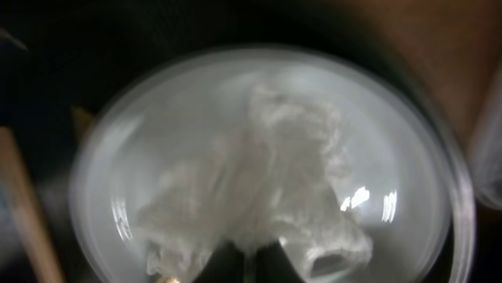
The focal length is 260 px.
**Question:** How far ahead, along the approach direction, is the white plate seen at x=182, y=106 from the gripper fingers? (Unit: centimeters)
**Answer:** 4.7

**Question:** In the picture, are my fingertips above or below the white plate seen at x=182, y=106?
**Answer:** below

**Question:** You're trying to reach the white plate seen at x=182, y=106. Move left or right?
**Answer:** left

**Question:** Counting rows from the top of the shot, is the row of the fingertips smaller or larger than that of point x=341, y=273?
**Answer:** smaller

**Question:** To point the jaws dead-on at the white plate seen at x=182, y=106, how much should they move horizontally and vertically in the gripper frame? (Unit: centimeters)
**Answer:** left by 3.2, up by 3.5

